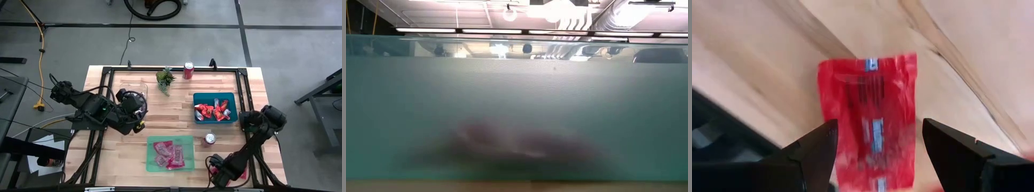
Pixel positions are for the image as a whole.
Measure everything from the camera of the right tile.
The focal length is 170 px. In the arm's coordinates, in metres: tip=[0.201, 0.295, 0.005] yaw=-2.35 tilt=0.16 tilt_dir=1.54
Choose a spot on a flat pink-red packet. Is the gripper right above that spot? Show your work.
Flat pink-red packet: at (868, 117)
Spot straight below the gripper: (883, 124)
Error right in the image ≈ -0.010 m
Error up in the image ≈ 0.004 m
Image right, in the arm's axes = (cos(yaw), sin(yaw)) = (cos(-2.35), sin(-2.35)) = (-0.703, -0.711)
Image up, in the arm's axes = (-sin(yaw), cos(yaw)) = (0.711, -0.703)
Move = error right × image right + error up × image up = -0.010 × (-0.703, -0.711) + 0.004 × (0.711, -0.703) = (0.010, 0.004) m
Goal = tip + move = (0.201, 0.295) + (0.010, 0.004) = (0.211, 0.299) m
Distance to move = √(0.010² + 0.004²) = 0.011 m
Lined up (within 0.02 m)? 0.011 < 0.02, so yes
